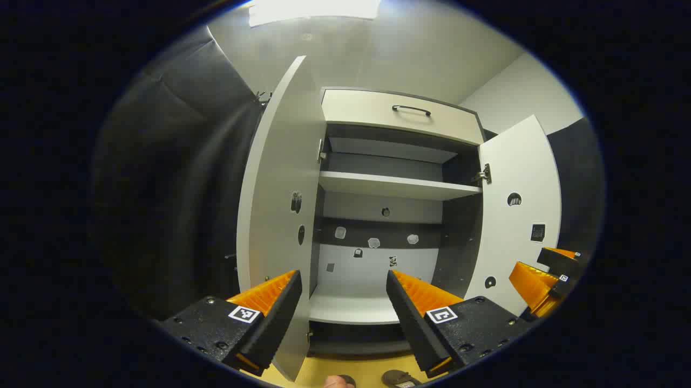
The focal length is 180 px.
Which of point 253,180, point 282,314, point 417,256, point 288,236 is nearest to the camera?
point 282,314

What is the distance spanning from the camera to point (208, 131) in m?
0.47

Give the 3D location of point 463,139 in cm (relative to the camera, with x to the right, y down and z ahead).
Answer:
(33.2, -18.3, 38.8)

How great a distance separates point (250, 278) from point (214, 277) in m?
0.67

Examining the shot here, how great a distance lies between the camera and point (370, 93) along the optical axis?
0.41m

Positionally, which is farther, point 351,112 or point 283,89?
point 351,112

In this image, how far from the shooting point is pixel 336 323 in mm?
358

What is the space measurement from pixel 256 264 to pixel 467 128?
0.60 metres

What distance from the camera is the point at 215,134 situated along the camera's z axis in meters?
0.51

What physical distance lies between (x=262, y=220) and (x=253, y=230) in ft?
0.07

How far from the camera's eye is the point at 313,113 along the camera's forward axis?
0.952ft

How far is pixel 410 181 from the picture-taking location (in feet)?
1.32

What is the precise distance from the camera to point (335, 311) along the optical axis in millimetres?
414

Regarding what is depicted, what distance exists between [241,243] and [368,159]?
57.3 centimetres

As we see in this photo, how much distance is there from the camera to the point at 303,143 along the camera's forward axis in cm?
26.7

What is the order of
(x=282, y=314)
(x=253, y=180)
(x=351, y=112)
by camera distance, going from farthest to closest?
(x=351, y=112) → (x=253, y=180) → (x=282, y=314)

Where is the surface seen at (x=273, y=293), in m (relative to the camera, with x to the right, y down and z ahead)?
(-0.053, 0.079, 0.097)

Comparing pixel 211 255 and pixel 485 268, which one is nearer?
pixel 485 268

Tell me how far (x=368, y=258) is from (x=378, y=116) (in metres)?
0.53

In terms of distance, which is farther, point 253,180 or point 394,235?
point 394,235

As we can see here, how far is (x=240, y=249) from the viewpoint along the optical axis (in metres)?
0.13

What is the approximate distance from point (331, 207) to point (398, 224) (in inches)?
10.16

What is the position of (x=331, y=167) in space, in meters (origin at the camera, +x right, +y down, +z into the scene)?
(-0.060, -0.122, 0.632)
